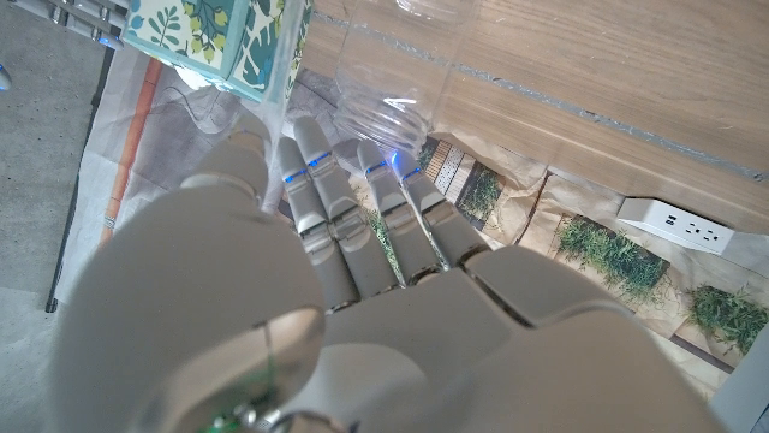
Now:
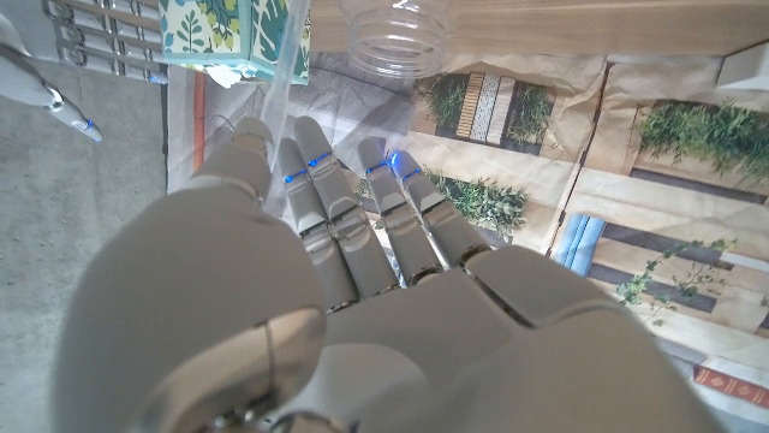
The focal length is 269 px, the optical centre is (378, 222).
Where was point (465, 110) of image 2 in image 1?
[429, 171]
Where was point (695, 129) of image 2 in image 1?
[598, 246]
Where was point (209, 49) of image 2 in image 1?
[183, 52]
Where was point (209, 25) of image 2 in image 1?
[190, 29]
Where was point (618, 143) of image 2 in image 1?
[543, 240]
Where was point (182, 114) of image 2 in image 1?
[129, 72]
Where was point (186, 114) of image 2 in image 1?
[135, 74]
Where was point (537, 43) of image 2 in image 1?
[498, 138]
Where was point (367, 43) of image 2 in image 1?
[353, 121]
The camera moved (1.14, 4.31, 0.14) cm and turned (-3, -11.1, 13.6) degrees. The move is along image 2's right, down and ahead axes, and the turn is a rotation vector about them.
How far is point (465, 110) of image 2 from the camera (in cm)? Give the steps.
Match in image 1: (429, 171)
Lens distortion: small, but non-square pixels can throw off triangulation
Depth ≈ 55.5 cm
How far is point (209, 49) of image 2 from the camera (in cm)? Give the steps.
Match in image 1: (183, 52)
Lens distortion: small, but non-square pixels can throw off triangulation
Depth ≈ 26.9 cm
